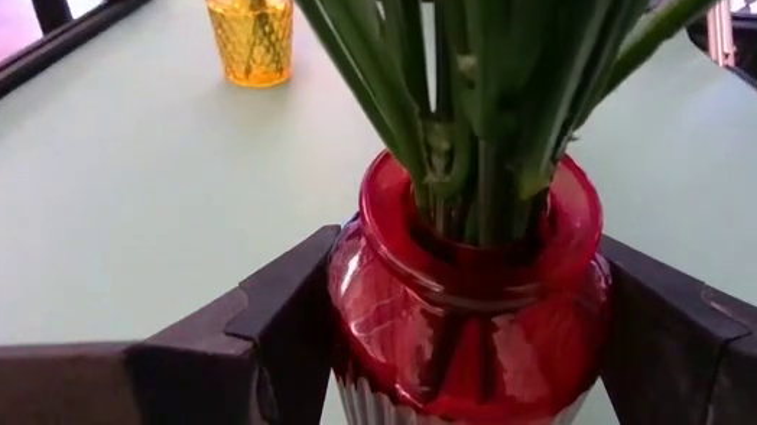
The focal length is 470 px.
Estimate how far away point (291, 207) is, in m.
0.30
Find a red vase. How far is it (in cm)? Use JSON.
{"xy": [473, 328], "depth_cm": 7.2}
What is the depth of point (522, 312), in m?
0.07
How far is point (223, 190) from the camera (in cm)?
31.0
